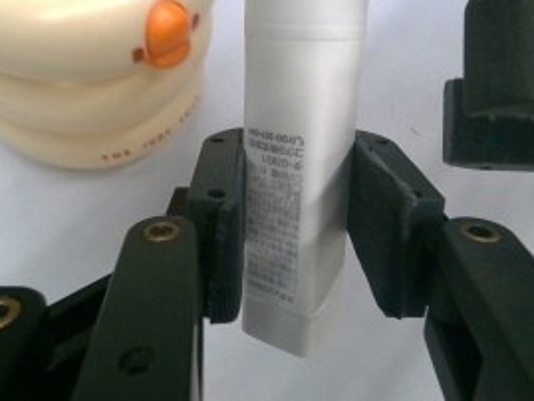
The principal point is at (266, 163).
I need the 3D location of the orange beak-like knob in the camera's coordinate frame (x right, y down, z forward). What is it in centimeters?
(-2.8, -4.1, 12.5)

